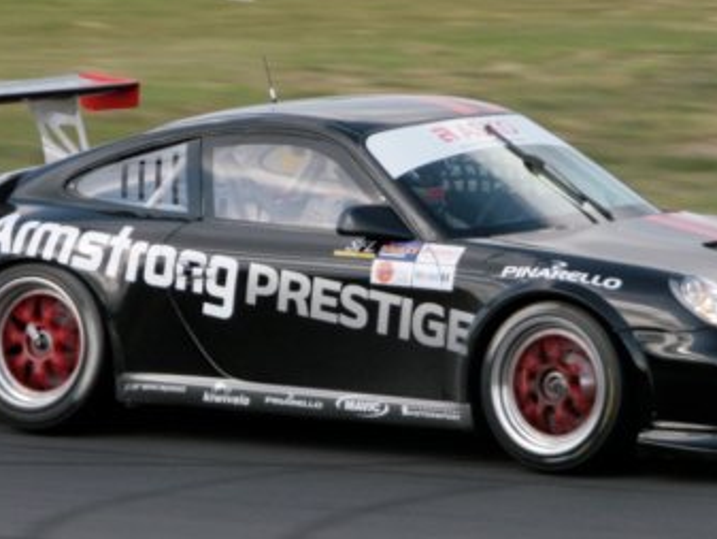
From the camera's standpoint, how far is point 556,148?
19006 mm

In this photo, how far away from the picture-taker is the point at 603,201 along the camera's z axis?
1851 centimetres

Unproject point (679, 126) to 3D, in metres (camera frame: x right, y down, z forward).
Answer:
(2.12, -0.94, 34.41)

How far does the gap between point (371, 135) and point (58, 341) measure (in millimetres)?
1475

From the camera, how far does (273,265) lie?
700 inches

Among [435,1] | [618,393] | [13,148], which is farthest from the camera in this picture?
[435,1]

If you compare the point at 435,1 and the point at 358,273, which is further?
the point at 435,1

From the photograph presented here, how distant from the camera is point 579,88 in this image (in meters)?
36.9

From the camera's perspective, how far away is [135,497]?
1656 cm

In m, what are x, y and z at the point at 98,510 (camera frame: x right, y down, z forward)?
(-0.81, 0.75, 16.24)

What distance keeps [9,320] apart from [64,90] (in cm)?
197

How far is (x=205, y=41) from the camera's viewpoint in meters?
41.5

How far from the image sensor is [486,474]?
1698cm

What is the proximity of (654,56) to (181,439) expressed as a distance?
20558 millimetres

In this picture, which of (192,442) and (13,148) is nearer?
(192,442)

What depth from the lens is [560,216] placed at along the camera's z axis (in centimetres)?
1799

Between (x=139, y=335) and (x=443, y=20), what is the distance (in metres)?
24.3

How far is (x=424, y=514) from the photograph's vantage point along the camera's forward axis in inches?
626

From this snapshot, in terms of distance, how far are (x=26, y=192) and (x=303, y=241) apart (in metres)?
1.68

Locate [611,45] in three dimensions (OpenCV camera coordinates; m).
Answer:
(1.92, -1.69, 39.56)

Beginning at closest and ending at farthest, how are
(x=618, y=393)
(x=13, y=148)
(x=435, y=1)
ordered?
(x=618, y=393)
(x=13, y=148)
(x=435, y=1)

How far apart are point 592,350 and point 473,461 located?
0.99 m
